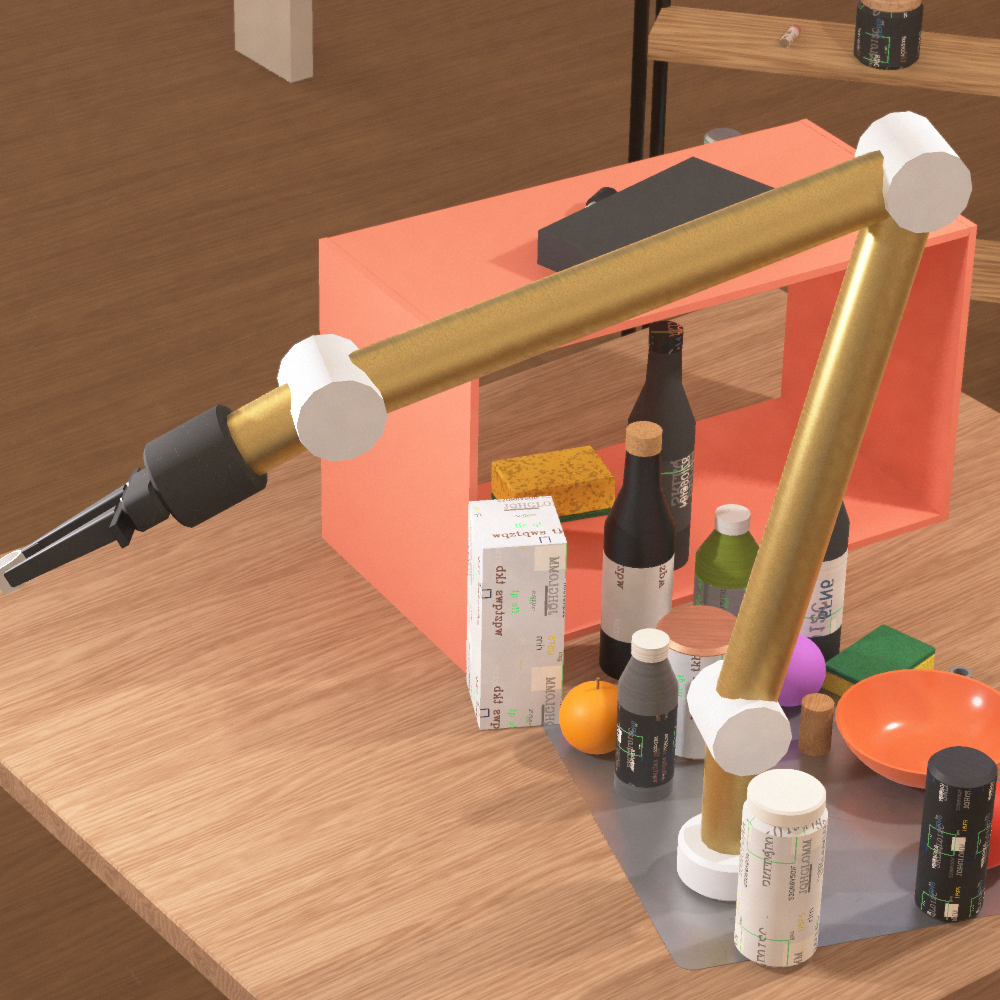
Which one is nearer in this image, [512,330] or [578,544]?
[512,330]

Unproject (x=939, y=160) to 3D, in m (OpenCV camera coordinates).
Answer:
(0.304, -0.235, 2.370)

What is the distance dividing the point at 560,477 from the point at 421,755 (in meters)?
0.398

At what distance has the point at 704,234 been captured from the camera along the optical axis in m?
2.367

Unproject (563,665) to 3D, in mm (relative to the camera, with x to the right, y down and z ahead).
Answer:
(55, 142, 2943)

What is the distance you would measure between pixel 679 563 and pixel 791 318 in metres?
0.346

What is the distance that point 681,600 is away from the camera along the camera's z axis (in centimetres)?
302.7

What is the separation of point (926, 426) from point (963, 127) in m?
2.630

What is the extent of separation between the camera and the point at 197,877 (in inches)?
105.35

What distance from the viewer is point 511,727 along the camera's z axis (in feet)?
9.377

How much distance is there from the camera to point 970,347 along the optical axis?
16.463 ft

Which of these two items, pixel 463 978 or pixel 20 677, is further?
pixel 20 677

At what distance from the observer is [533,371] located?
3396mm

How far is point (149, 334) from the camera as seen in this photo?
5.008 meters

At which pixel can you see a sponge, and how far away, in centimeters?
[560,479], 312.1 centimeters

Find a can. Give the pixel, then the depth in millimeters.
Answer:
(955, 833), 2594 millimeters

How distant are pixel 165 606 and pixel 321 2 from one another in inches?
127.46

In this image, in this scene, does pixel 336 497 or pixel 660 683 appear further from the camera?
pixel 336 497

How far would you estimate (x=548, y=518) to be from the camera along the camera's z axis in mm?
2804
